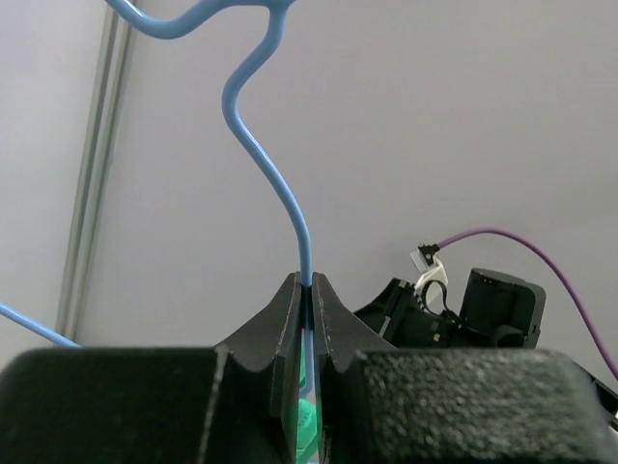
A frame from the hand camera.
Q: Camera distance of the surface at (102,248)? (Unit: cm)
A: approx. 67.5 centimeters
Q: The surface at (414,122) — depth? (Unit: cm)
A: approx. 51.2 centimeters
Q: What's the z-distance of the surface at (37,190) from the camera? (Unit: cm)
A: approx. 54.6 centimeters
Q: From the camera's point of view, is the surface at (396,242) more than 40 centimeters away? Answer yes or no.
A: yes
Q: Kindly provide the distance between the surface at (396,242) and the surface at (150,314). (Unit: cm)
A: approx. 46.0 centimeters
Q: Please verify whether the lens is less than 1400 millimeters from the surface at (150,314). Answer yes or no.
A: yes
